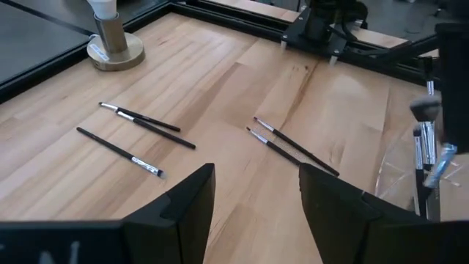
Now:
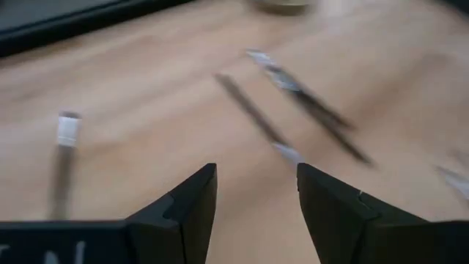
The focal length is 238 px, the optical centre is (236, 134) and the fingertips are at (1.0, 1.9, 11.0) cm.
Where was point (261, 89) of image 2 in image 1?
[114, 127]
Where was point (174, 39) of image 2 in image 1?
[32, 114]
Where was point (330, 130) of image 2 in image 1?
[167, 137]
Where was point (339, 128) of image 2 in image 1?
[173, 134]
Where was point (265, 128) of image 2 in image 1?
[120, 152]
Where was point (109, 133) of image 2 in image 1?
out of view
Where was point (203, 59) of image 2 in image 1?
[61, 121]
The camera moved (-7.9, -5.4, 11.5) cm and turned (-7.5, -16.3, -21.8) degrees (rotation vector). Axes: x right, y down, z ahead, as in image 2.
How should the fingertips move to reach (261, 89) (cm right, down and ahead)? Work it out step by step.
Same point in image 1: (114, 127)
Lens distortion: small
With the camera's turn undone = (114, 127) rotated by (7.5, 16.3, 21.8) degrees = (203, 68)
Parallax in x = 203 − 261 = -58 px
Pixels from centre = 203 − 236 = -33 px
Depth = (focal length × move right − pixels from centre × move ahead) / parallax = (238 × (-7.9) − (-33) × 11.5) / (-58) = (-1880.2 − (-379.5)) / (-58) = -1500.7 / (-58) = 25.9 cm
Right of the camera = (x − centre x) × depth / focal length = (261 − 236) × 25.9 / 238 = 2.7 cm
Down from the camera = (y − centre y) × depth / focal length = (89 − 134) × 25.9 / 238 = -4.9 cm
From the fingertips = (right, down, depth) − fingertips = (2.7, -4.9, 25.9) − (1.0, 1.9, 11.0) = (1.7, -6.8, 14.9) cm
Between the fingers? no
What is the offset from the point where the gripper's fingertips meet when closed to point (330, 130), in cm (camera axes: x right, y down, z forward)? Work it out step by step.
Same point in image 1: (167, 137)
Lens distortion: small
With the camera's turn undone = (167, 137) rotated by (7.5, 16.3, 21.8) degrees = (244, 94)
Parallax in x = 244 − 330 = -86 px
Pixels from centre = 244 − 236 = 8 px
Depth = (focal length × move right − pixels from centre × move ahead) / parallax = (238 × (-7.9) − 8 × 11.5) / (-86) = (-1880.2 − 92) / (-86) = -1972.2 / (-86) = 22.9 cm
Right of the camera = (x − centre x) × depth / focal length = (330 − 236) × 22.9 / 238 = 9.0 cm
Down from the camera = (y − centre y) × depth / focal length = (130 − 134) × 22.9 / 238 = -0.4 cm
From the fingertips = (right, down, depth) − fingertips = (9.0, -0.4, 22.9) − (1.0, 1.9, 11.0) = (8.0, -2.3, 11.9) cm
Between the fingers? no
